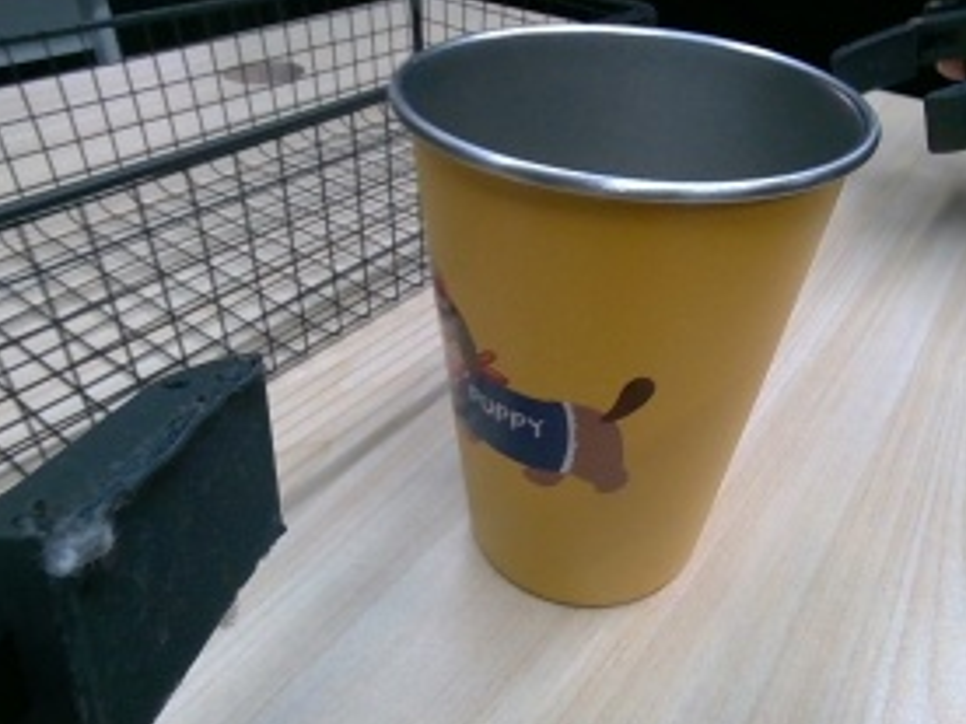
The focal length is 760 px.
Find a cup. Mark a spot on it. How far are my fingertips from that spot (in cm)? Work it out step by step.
Where the fingertips would meet: at (629, 376), depth ≈ 11.2 cm
Cup: at (614, 306), depth ≈ 11.7 cm
Ahead = object depth − fingertip depth = 11.7 − 11.2 = 0.5 cm
Right of the fingertips ≈ -0.2 cm
Down from the fingertips ≈ -1.0 cm
Distance = √(ahead² + right² + down²) = √(0.5² + (-0.2)² + (-1.0)²) = 1.1 cm
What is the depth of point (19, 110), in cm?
40.9
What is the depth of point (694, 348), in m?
0.124
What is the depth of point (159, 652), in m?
0.066
